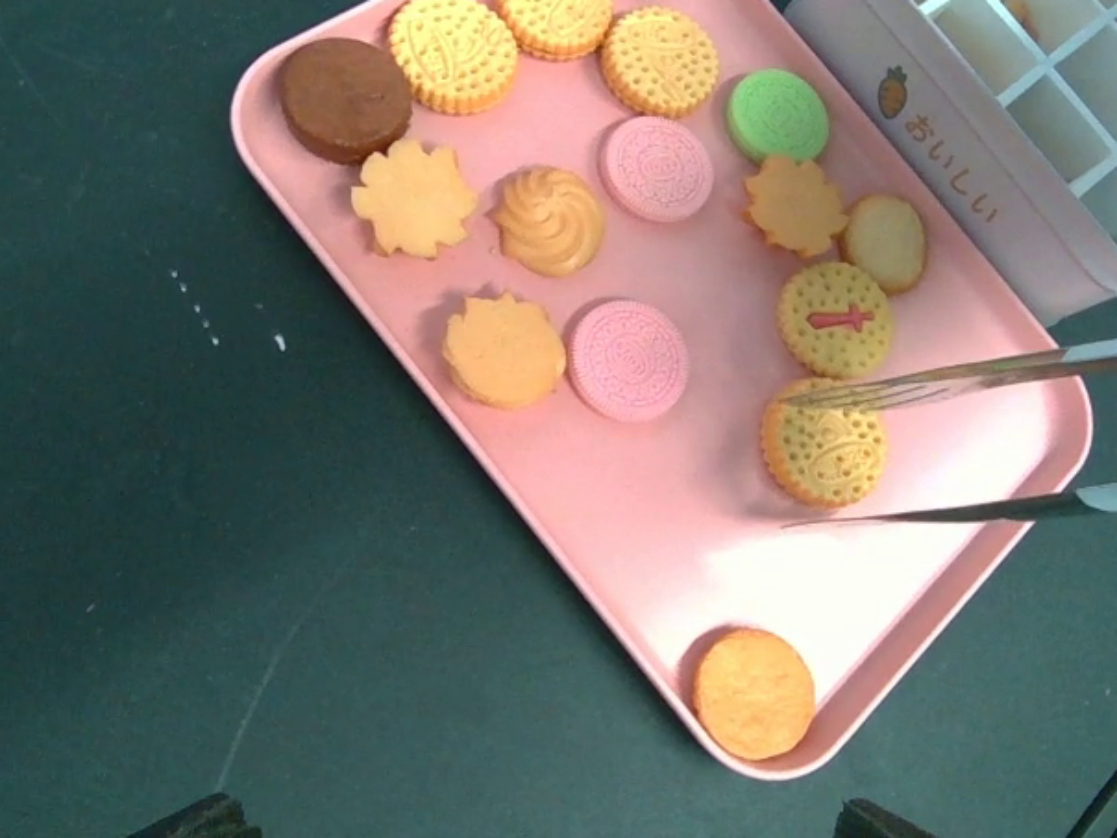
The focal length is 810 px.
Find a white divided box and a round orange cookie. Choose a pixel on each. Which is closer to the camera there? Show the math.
White divided box: pixel (1092, 121), depth ≈ 31.1 cm
Round orange cookie: pixel (755, 698), depth ≈ 26.5 cm
Comparison: 26.5 < 31.1
Answer: round orange cookie
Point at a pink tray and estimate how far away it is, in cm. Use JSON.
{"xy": [651, 504], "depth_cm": 28.0}
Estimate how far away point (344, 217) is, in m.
0.279
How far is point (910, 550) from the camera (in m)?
0.300
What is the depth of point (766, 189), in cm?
30.9
